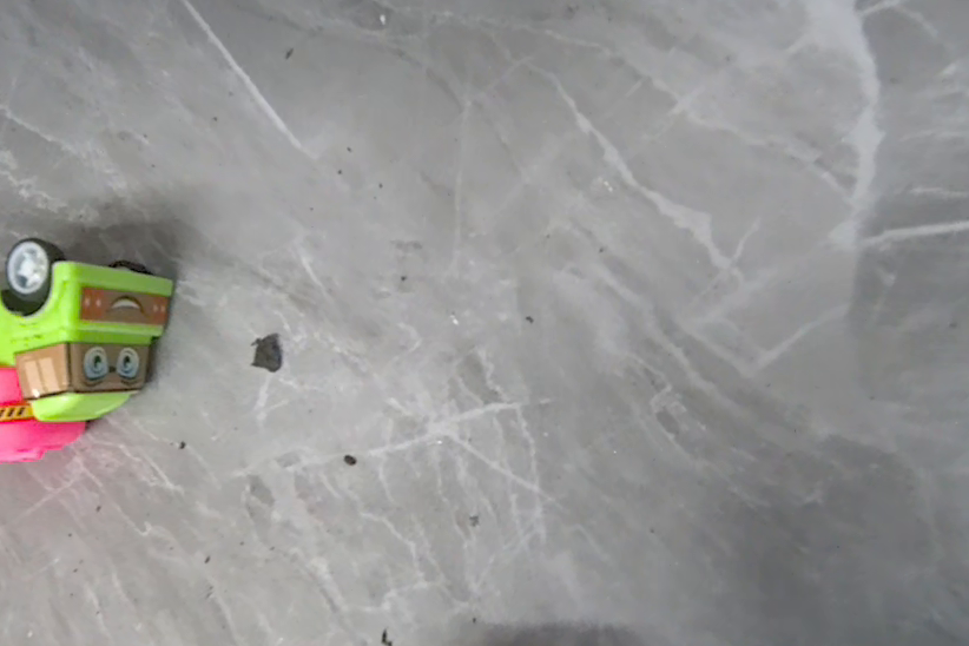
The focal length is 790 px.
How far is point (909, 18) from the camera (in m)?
0.14
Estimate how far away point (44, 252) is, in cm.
14.8
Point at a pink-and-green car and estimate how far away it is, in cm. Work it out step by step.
Pixel: (33, 344)
Opposite edges: (25, 240), (55, 450)
Span in pixels = sqrt((55 - 25)**2 + (450 - 240)**2) = 212 px
True span ~ 4.1 cm
Distance = focal length * true span / span in pixels = 790 * 4.1 / 212 = 15.3 cm
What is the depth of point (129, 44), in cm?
18.7
